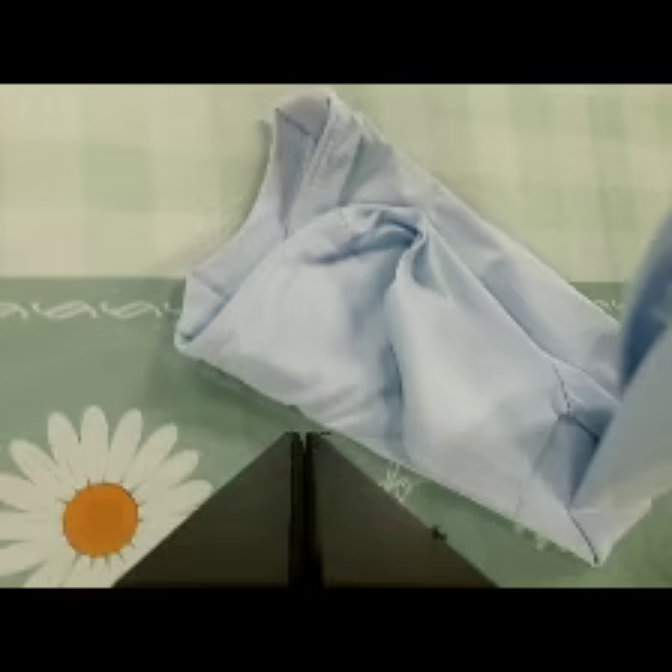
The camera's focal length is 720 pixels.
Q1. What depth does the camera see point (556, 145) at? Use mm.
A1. 566 millimetres

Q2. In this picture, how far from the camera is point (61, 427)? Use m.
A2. 0.376 metres

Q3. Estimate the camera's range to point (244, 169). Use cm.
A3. 44.6 centimetres

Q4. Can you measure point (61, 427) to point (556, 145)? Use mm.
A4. 425 millimetres

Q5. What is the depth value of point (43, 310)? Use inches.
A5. 15.0 inches

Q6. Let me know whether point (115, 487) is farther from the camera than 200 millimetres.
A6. yes

